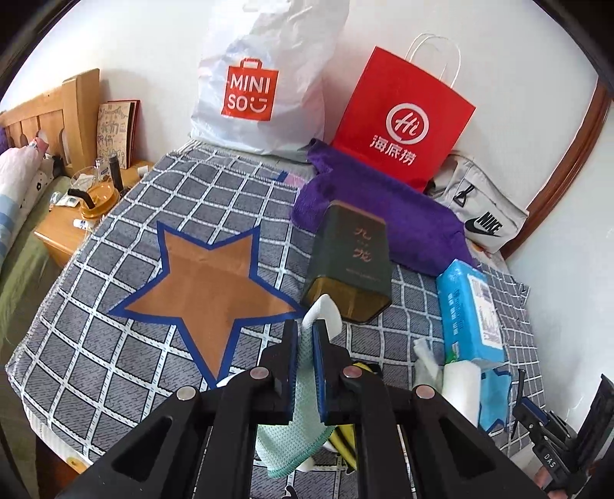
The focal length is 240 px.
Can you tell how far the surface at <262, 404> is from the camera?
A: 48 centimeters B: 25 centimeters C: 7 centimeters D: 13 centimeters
C
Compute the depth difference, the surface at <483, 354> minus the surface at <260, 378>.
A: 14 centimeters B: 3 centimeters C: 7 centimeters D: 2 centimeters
A
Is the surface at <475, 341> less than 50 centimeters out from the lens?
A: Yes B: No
A
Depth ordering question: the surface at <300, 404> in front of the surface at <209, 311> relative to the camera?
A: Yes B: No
A
